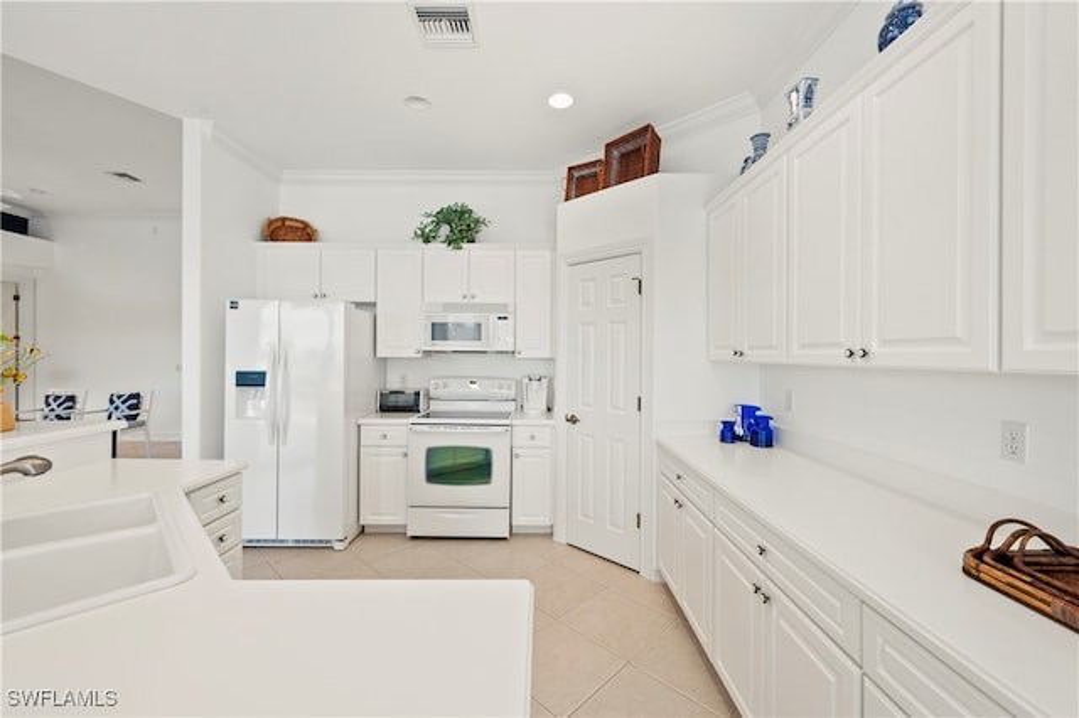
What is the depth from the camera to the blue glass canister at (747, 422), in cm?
242.8
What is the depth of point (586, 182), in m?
3.27
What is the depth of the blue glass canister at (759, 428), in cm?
231.6
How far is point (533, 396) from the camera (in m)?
3.60
